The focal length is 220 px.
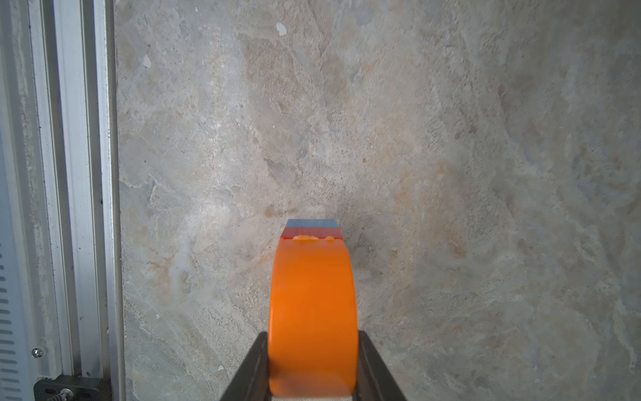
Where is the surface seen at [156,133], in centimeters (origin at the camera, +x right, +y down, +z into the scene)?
(-13.5, -6.4, 19.7)

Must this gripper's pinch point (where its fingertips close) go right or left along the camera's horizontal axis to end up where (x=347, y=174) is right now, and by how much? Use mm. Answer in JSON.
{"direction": "right", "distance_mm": 33}

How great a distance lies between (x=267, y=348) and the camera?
0.079m

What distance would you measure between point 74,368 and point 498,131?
476 mm

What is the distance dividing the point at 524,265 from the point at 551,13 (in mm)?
206

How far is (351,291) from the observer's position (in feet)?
0.273

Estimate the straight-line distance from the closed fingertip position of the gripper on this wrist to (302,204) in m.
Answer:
0.129

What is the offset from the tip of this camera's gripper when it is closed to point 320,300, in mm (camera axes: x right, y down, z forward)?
(3, -21, -15)

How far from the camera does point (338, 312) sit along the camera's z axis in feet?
0.260

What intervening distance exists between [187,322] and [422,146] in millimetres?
278

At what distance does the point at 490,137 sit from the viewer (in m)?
0.202

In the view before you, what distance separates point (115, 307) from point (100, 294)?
1.8 centimetres

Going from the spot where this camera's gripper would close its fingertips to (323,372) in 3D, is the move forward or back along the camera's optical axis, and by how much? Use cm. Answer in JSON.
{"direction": "back", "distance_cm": 1.9}

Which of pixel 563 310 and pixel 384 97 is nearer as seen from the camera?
pixel 384 97

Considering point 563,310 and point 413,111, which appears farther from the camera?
point 563,310

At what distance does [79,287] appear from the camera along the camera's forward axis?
220mm

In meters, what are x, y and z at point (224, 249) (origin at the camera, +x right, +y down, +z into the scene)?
(-0.083, 0.033, 0.216)

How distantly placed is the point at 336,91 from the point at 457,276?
0.203 meters

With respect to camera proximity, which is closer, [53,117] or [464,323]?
[53,117]

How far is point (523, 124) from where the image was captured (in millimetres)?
201

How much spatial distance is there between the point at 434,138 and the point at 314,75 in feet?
0.388

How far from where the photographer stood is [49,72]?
7.30 inches

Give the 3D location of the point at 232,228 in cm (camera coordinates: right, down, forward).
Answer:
(-7.4, 1.4, 21.3)

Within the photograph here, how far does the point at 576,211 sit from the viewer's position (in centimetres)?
21.5

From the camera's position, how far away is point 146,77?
18.9cm
